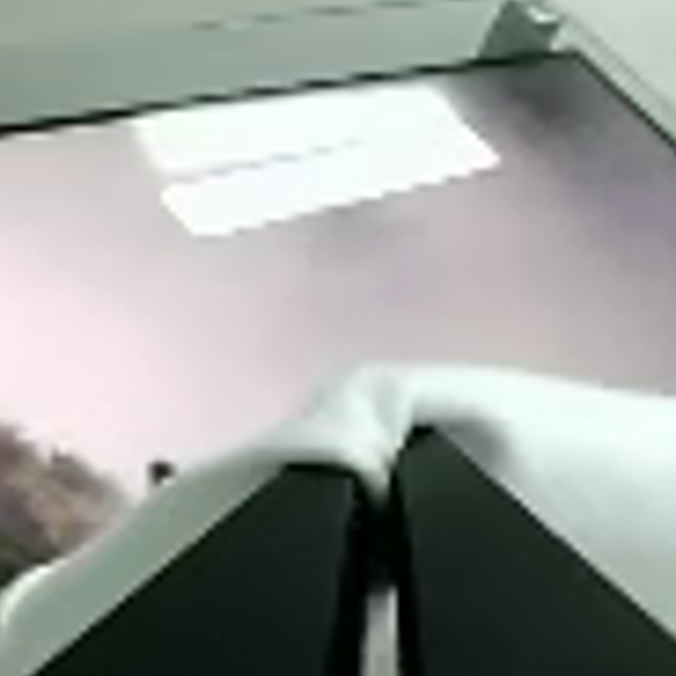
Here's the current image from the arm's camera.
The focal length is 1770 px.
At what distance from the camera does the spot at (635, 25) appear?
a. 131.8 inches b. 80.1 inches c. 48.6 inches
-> a
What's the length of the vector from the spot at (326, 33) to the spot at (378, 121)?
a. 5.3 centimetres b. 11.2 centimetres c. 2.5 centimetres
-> b
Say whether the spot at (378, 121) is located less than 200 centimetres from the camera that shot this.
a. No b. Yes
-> b
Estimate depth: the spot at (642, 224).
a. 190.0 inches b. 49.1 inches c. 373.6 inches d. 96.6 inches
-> b
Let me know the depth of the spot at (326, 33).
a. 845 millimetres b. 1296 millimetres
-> b
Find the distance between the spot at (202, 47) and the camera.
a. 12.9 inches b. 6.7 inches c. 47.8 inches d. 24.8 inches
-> c
